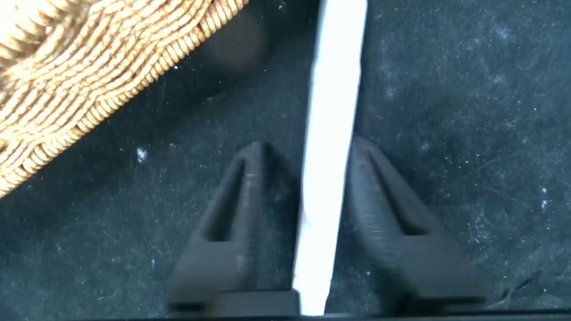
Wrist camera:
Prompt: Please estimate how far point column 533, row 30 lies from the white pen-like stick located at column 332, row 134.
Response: 9.1 cm

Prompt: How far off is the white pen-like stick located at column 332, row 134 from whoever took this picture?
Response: 11.3 cm

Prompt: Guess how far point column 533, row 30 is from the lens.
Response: 11.4 cm

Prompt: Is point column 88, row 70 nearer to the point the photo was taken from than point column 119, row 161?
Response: yes

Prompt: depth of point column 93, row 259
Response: 13.8 cm

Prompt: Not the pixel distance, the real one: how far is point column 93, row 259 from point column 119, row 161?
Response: 5.1 cm

